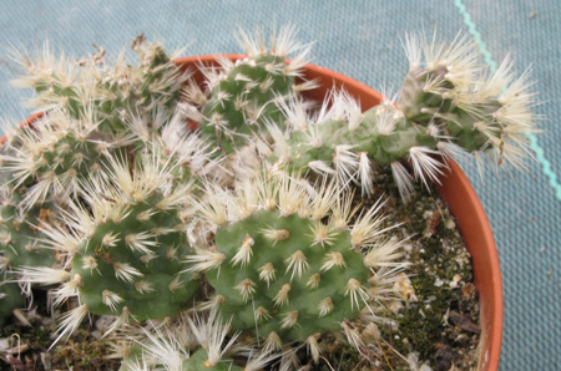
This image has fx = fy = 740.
the green cactus segment seen at x=354, y=142 measured length ... 4.8 centimeters.
